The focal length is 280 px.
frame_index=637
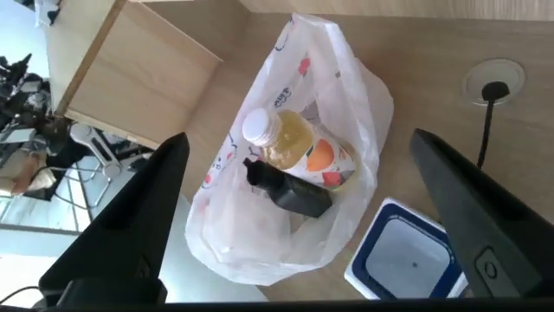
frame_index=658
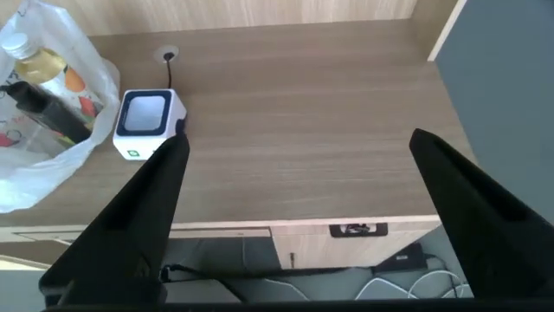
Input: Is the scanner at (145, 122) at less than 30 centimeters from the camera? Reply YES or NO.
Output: NO
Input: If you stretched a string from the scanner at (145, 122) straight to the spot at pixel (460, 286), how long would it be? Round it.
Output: about 117 centimeters
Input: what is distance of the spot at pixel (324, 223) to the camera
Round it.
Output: about 44 centimeters
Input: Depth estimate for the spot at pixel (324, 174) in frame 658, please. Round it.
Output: about 47 centimeters
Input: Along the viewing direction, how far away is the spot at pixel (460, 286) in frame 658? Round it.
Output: about 102 centimeters
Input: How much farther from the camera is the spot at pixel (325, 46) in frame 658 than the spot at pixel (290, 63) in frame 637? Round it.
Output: 28 centimeters
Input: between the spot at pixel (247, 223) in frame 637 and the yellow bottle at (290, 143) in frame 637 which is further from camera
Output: the spot at pixel (247, 223) in frame 637
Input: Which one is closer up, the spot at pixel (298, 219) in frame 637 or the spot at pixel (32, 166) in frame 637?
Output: the spot at pixel (298, 219) in frame 637
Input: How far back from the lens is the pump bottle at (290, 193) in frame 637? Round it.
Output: about 34 centimeters
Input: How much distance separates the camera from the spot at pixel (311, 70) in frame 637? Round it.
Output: about 39 centimeters
